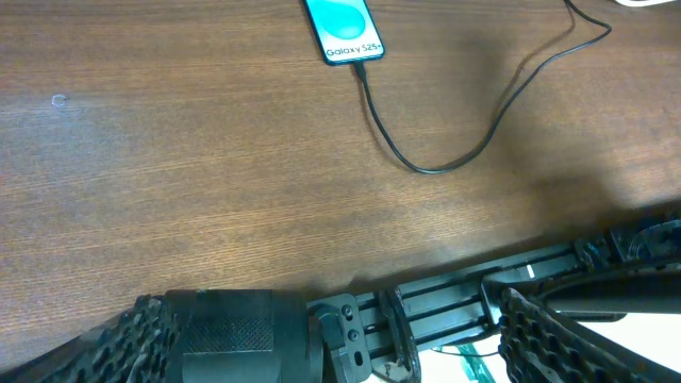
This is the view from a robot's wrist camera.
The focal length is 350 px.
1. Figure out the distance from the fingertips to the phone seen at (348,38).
37.4 cm
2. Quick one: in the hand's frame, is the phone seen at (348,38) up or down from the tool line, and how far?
5.6 cm up
